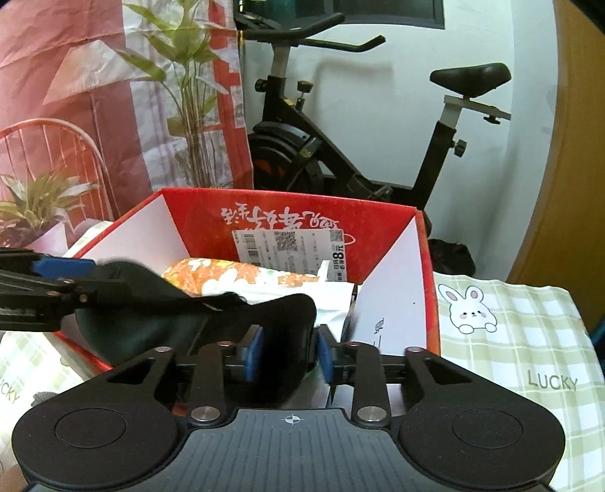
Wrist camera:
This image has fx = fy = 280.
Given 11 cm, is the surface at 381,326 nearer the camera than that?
no
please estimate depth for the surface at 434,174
roughly 73.4 cm
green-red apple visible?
no
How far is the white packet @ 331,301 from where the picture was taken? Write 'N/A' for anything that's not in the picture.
roughly 23.5 cm
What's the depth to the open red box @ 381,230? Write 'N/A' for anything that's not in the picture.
roughly 26.8 cm
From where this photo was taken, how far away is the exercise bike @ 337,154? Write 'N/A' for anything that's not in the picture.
roughly 88.6 cm
